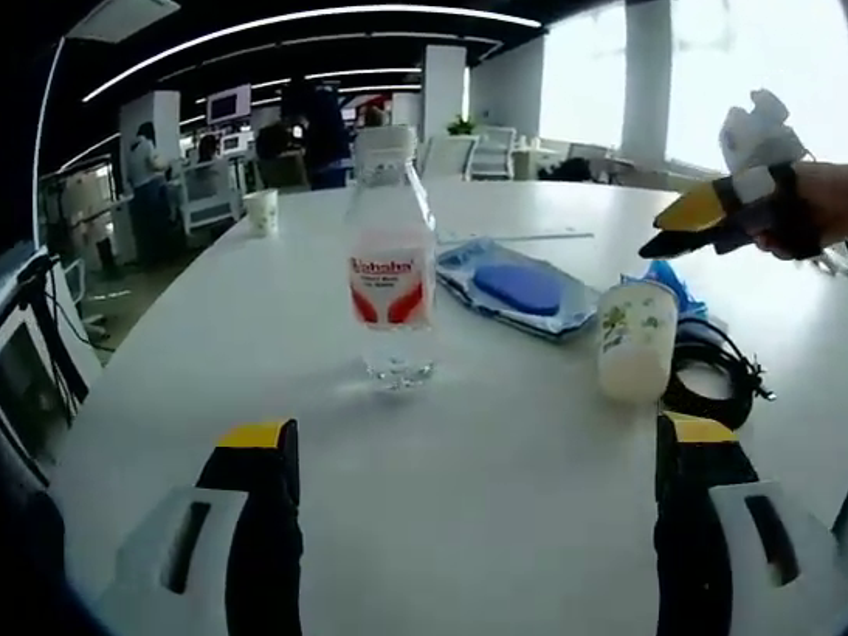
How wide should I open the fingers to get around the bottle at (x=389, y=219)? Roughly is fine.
about 5cm
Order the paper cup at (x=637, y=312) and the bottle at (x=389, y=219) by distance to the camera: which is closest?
the bottle
